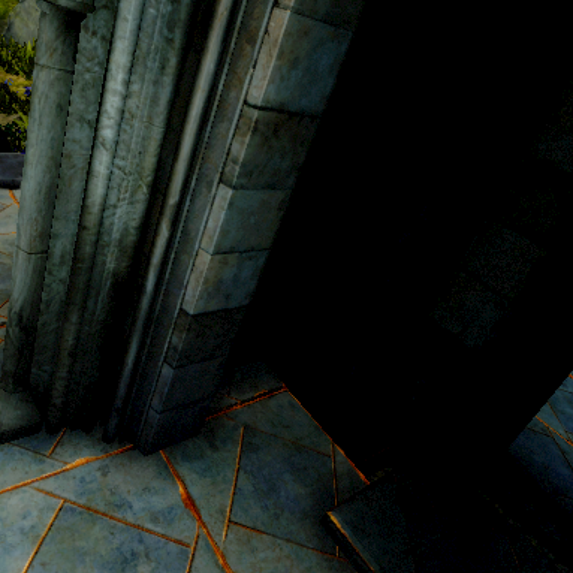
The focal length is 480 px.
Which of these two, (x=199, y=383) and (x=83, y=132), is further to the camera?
(x=199, y=383)

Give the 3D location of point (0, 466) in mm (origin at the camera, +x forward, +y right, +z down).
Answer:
(2223, -1382, 854)

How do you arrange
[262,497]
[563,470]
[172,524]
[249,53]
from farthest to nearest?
[563,470] > [262,497] > [172,524] > [249,53]

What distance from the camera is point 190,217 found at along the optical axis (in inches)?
75.7

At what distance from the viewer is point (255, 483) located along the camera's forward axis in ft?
8.90

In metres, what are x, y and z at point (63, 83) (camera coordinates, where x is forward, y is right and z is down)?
(1.56, -0.80, -0.73)

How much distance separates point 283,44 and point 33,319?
1598mm

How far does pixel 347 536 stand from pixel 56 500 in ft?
4.68

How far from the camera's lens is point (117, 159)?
5.79 ft

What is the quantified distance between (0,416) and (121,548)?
85 cm

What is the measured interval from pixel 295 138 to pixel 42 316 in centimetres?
140

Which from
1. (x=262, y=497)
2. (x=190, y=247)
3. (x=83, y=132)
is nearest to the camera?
(x=83, y=132)

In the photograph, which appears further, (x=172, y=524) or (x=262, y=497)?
(x=262, y=497)

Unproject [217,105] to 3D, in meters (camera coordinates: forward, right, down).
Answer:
(1.68, -0.26, -0.67)

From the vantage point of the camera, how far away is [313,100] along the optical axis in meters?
1.81

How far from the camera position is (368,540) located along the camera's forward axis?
2.57m

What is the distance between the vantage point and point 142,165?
179cm

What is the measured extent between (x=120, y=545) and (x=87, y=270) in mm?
1243

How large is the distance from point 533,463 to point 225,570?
2604 mm

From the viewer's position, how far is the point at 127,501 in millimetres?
2345

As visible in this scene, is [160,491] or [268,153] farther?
[160,491]

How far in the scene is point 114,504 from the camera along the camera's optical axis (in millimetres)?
2306

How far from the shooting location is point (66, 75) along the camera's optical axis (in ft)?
5.08
